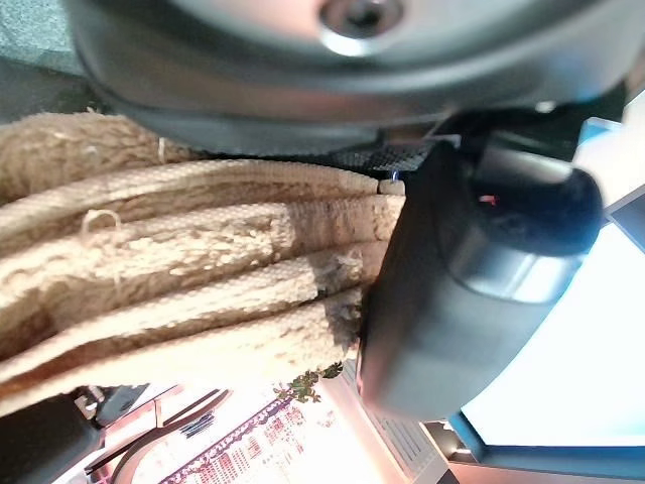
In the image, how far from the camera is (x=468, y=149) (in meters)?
0.058

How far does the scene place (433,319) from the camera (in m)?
0.069

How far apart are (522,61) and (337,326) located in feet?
0.227

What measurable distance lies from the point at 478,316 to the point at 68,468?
0.178 metres

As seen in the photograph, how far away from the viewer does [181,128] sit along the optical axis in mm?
71

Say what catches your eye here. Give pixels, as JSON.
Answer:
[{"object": "folded cloth", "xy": [170, 271]}]

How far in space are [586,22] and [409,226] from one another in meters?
0.043

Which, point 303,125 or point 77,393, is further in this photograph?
point 77,393

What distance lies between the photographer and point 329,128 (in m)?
0.065

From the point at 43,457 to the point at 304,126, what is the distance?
0.164 metres

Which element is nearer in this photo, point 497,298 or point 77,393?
point 497,298

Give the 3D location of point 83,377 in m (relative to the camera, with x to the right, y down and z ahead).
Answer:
(-0.063, 0.030, 0.074)

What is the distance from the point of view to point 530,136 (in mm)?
54

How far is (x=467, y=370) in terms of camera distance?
7.9cm

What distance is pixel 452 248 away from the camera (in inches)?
2.23

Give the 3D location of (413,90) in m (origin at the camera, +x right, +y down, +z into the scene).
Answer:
(0.015, -0.032, 0.059)

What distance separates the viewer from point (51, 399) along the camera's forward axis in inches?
5.28

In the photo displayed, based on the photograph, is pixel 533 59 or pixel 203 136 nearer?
pixel 533 59
